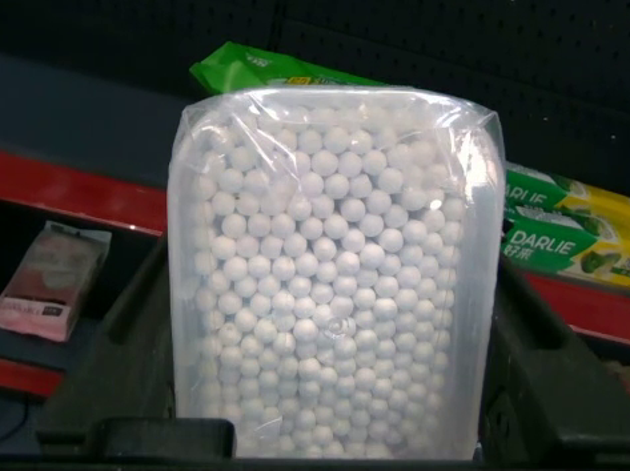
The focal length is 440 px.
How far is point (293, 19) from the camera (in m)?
0.556
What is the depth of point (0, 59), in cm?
43.2
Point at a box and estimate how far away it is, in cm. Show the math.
Pixel: (602, 249)
Opposite edges: (591, 278), (603, 215)
Size in pixels = √((603 - 591)² + (278 - 215)²) = 64 px
Real size ≈ 5.8 cm
Depth = focal length · real size / size in pixels = 440 · 5.8 / 64 = 39.9 cm
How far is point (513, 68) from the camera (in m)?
0.563
